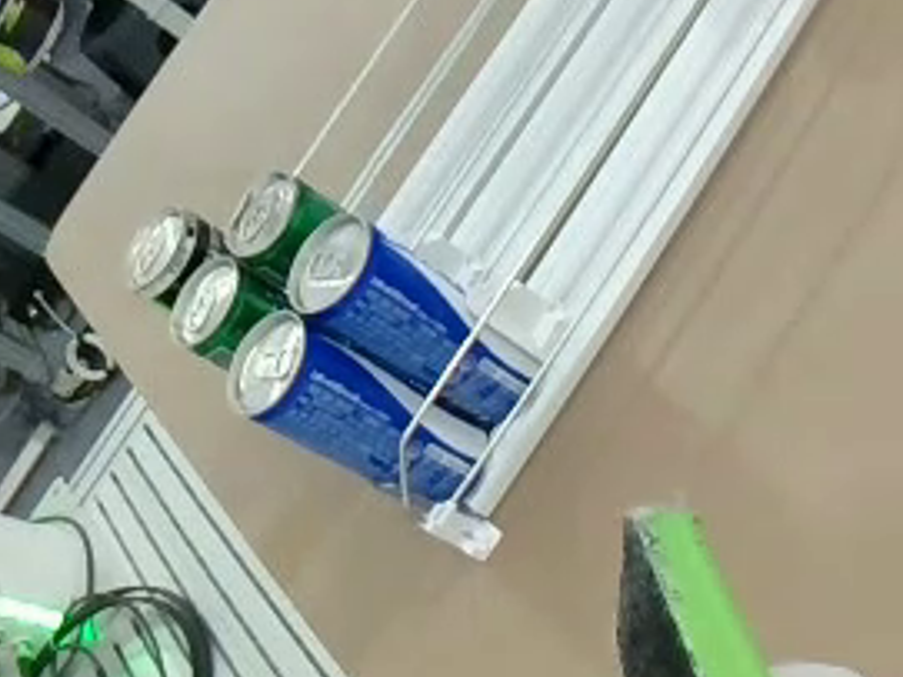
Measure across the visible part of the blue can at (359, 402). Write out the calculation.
Real span ≈ 4.6 cm
Edge pixels: (327, 454), (378, 372)
Span in the image = √((378 - 327)² + (454 - 372)²) = 97 px
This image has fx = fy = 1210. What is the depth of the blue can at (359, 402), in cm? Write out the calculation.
Distance from the camera = focal length × real span / span in the image = 1210 × 4.6 / 97 = 57.4 cm
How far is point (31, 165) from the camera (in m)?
3.164
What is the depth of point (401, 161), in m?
0.804
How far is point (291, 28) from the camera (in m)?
1.026
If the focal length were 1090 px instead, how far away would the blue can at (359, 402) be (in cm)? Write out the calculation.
Distance from the camera = focal length × real span / span in the image = 1090 × 4.6 / 97 = 51.7 cm
